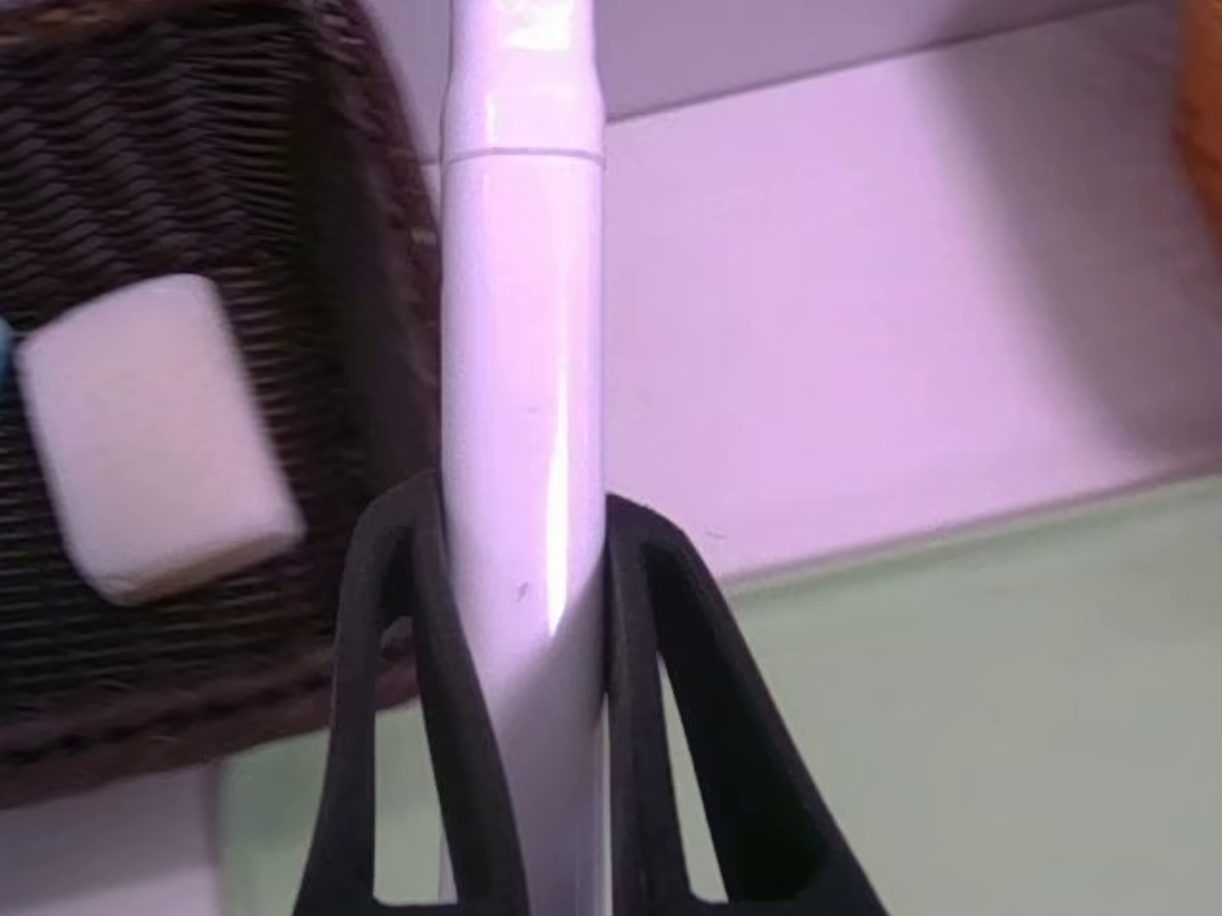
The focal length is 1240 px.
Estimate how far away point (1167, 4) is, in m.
0.402
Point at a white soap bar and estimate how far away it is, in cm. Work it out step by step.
Location: (169, 486)
Opposite edges: (45, 480), (255, 401)
Span in the image = √((255 − 45)² + (480 − 401)²) = 224 px
True span ≈ 6.1 cm
Depth = focal length × true span ÷ span in the image = 1240 × 6.1 ÷ 224 = 33.8 cm
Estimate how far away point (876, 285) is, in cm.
38.4
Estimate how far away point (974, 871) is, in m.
0.322
